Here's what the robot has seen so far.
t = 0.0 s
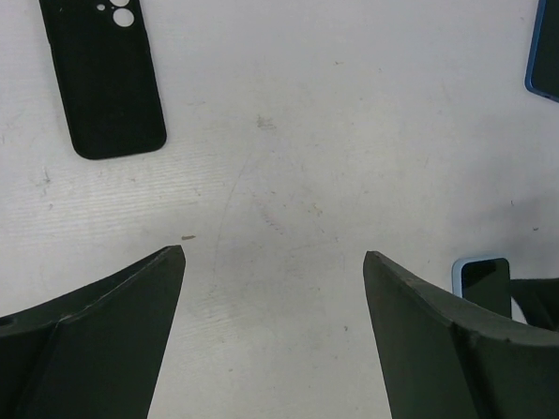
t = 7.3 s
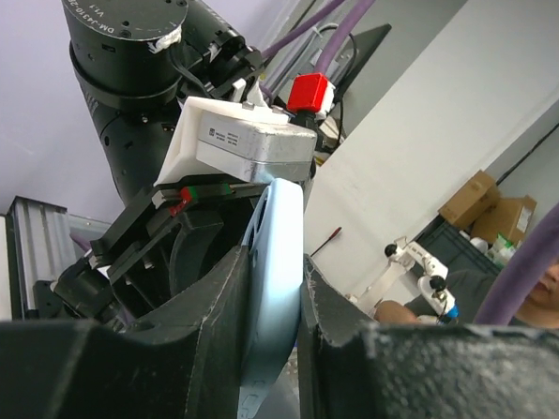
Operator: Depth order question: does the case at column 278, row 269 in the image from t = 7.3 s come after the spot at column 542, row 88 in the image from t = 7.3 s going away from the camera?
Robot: No.
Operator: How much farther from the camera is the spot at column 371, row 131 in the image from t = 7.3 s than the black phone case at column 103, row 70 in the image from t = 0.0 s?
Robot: 218.6 cm.
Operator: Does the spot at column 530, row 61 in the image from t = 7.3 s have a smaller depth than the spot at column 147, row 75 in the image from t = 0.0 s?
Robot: No.
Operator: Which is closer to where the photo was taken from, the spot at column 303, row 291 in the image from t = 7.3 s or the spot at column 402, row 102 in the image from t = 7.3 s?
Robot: The spot at column 303, row 291 in the image from t = 7.3 s.
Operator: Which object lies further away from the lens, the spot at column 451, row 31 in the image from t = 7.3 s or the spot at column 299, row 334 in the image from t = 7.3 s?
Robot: The spot at column 451, row 31 in the image from t = 7.3 s.
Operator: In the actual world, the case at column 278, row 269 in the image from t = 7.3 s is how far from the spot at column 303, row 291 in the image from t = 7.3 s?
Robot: Approximately 1.6 cm.
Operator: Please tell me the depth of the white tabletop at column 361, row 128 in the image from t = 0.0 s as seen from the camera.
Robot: Approximately 38.4 cm.
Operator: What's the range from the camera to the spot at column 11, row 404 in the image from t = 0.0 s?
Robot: Approximately 6.2 cm.
